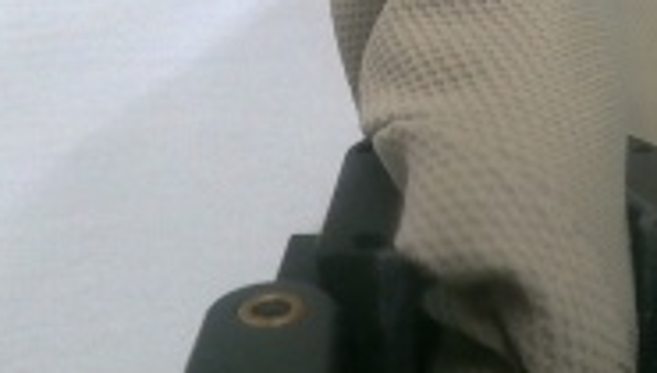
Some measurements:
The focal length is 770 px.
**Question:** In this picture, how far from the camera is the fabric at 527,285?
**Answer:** 7.5 centimeters

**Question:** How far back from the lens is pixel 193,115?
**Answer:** 15.7 centimeters

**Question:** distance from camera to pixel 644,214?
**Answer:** 8.5 centimeters

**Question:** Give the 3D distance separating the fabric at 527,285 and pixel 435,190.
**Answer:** 1.5 centimeters

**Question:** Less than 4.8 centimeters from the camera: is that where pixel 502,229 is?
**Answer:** no

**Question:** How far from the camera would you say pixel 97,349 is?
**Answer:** 13.3 centimeters

